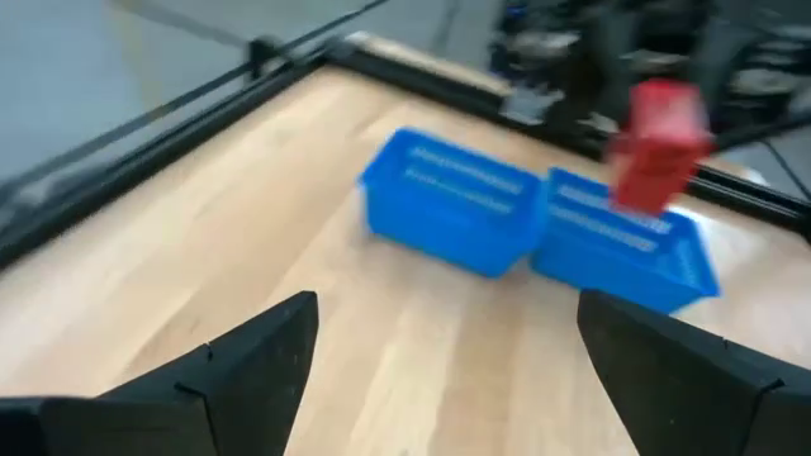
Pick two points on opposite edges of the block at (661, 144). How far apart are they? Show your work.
True span ≈ 7.2 cm
Endpoints: (636, 212), (685, 83)
Apparent span = √((685 - 636)² + (212 - 83)²) = 138 px
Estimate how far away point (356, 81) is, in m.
0.595
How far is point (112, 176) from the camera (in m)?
0.334
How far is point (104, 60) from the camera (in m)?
2.111
